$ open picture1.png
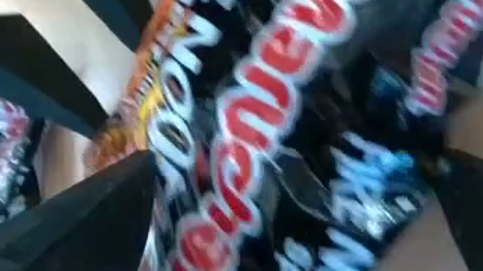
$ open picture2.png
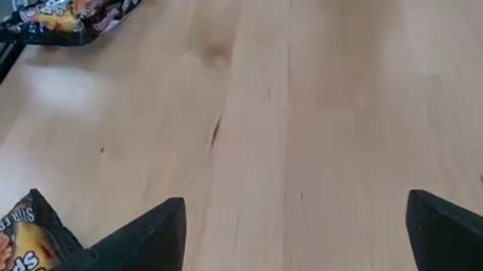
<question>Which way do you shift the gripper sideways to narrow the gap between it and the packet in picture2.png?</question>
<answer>left</answer>
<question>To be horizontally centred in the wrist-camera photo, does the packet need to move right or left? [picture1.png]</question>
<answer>left</answer>
